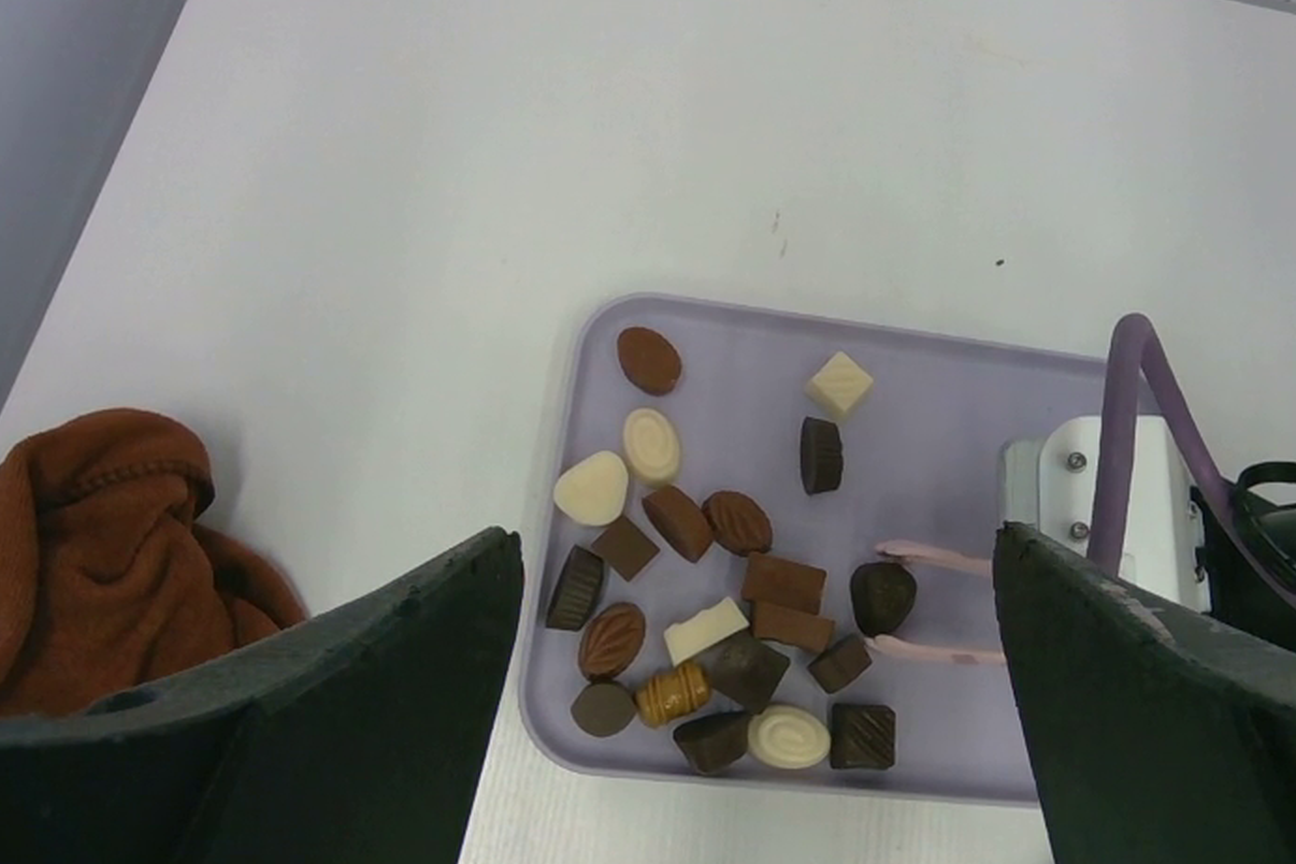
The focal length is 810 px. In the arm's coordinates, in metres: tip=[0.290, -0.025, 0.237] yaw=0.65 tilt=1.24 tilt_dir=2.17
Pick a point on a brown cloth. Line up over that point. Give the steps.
Brown cloth: pixel (111, 593)
Where the gripper would land: (697, 650)
Offset right in the image ≈ -0.210 m
Offset up in the image ≈ 0.015 m
Image right, in the arm's axes = (cos(yaw), sin(yaw)) = (cos(0.65), sin(0.65)) = (0.796, 0.605)
Image up, in the arm's axes = (-sin(yaw), cos(yaw)) = (-0.605, 0.796)
Move = offset right × image right + offset up × image up = -0.210 × (0.796, 0.605) + 0.015 × (-0.605, 0.796) = (-0.176, -0.115) m
Target = tip + move = (0.290, -0.025) + (-0.176, -0.115) = (0.114, -0.140) m
Distance to move = √((-0.176)² + (-0.115)²) = 0.210 m
Lined up to begin with (within 0.02 m)? 0.210 ≥ 0.02, so no
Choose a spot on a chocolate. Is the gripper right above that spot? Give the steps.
Chocolate: pixel (739, 524)
Where the gripper would land: (697, 650)
Offset right in the image ≈ 0.018 m
Offset up in the image ≈ 0.055 m
Image right, in the arm's axes = (cos(yaw), sin(yaw)) = (cos(0.65), sin(0.65)) = (0.796, 0.605)
Image up, in the arm's axes = (-sin(yaw), cos(yaw)) = (-0.605, 0.796)
Move = offset right × image right + offset up × image up = 0.018 × (0.796, 0.605) + 0.055 × (-0.605, 0.796) = (-0.019, 0.055) m
Target = tip + move = (0.290, -0.025) + (-0.019, 0.055) = (0.271, 0.030) m
Distance to move = √((-0.019)² + 0.055²) = 0.058 m
Lined up (within 0.02 m)? 0.058 ≥ 0.02, so no
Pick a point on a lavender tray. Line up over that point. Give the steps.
Lavender tray: pixel (965, 397)
Where the gripper would land: (697, 650)
Offset right in the image ≈ 0.137 m
Offset up in the image ≈ 0.129 m
Image right, in the arm's axes = (cos(yaw), sin(yaw)) = (cos(0.65), sin(0.65)) = (0.796, 0.605)
Image up, in the arm's axes = (-sin(yaw), cos(yaw)) = (-0.605, 0.796)
Move = offset right × image right + offset up × image up = 0.137 × (0.796, 0.605) + 0.129 × (-0.605, 0.796) = (0.031, 0.186) m
Target = tip + move = (0.290, -0.025) + (0.031, 0.186) = (0.321, 0.161) m
Distance to move = √(0.031² + 0.186²) = 0.189 m
Lined up to begin with (within 0.02 m)? 0.189 ≥ 0.02, so no
